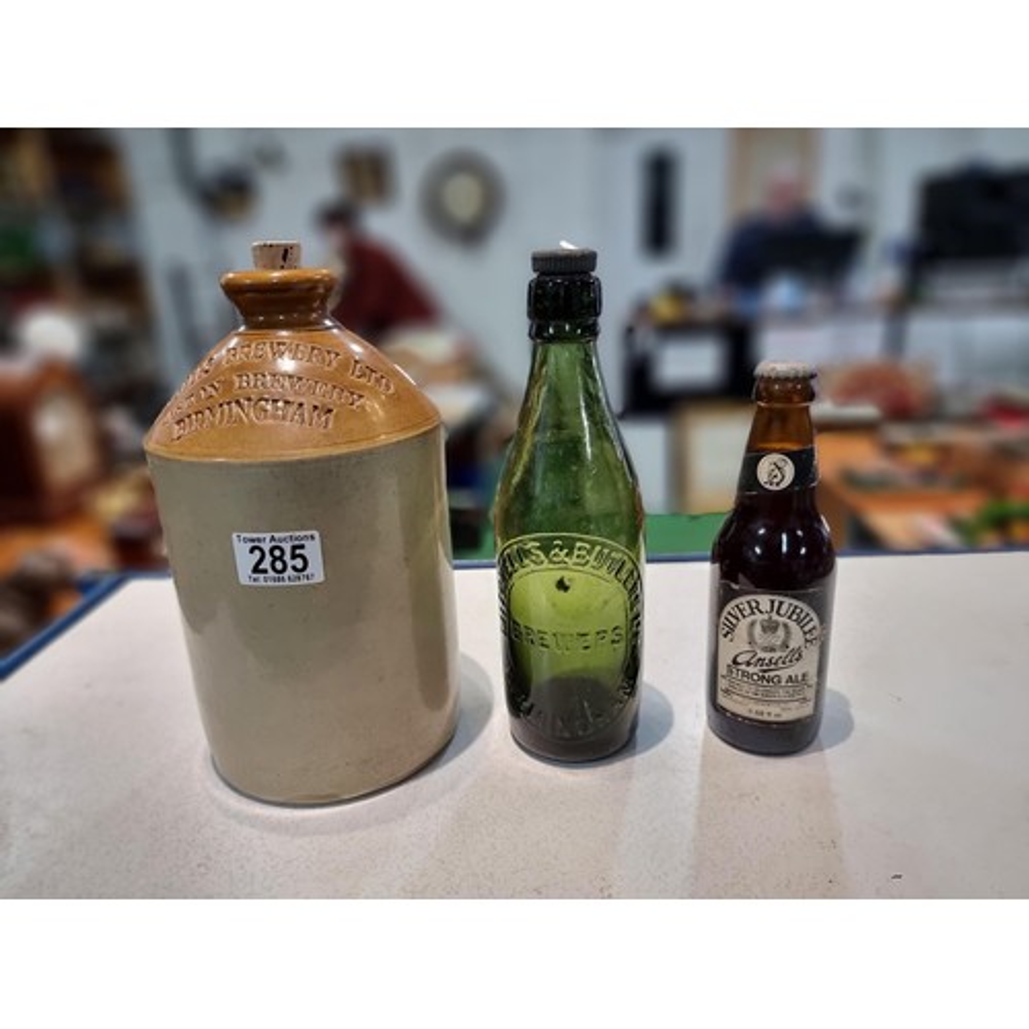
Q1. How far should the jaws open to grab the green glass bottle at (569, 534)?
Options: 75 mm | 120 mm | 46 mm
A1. 75 mm

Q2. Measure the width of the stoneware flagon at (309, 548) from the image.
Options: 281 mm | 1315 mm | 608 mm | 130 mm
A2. 130 mm

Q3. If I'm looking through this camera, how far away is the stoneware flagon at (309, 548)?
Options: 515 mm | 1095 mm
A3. 515 mm

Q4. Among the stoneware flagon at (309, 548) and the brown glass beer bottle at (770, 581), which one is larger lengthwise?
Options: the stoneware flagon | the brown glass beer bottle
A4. the stoneware flagon

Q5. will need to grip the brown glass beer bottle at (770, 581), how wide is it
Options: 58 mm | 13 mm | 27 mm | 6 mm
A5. 58 mm

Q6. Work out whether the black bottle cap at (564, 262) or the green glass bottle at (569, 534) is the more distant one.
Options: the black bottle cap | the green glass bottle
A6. the green glass bottle

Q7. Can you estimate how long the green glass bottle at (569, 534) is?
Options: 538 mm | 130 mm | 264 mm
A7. 264 mm

